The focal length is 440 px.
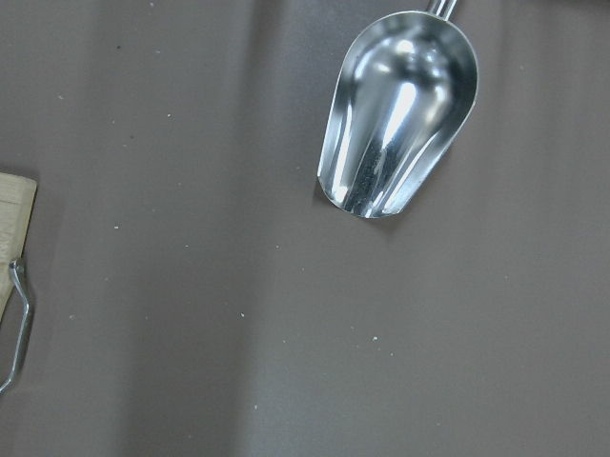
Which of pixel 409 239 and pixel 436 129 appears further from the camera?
pixel 409 239

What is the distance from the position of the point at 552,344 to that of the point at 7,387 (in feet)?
1.352

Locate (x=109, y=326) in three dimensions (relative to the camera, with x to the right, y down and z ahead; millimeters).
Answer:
(-148, 75, 331)

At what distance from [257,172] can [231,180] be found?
0.021 meters

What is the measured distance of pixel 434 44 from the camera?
31.5 centimetres

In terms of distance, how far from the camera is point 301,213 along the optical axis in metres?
0.342

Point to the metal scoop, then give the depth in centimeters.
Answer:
(400,114), 32.2 centimeters

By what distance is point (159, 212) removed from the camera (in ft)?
1.112

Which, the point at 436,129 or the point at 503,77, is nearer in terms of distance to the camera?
the point at 436,129

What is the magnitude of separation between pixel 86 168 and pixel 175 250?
0.309 feet

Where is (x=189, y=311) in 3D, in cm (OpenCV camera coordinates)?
(-8.9, 6.4, 33.4)

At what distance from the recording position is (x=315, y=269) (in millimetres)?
338

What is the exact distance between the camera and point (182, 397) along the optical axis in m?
0.329

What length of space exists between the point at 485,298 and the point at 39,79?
387 millimetres

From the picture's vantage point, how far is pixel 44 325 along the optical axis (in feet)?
1.083

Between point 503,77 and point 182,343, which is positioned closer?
point 182,343

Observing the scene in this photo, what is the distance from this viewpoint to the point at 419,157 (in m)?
0.322

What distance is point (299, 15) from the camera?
0.354 metres
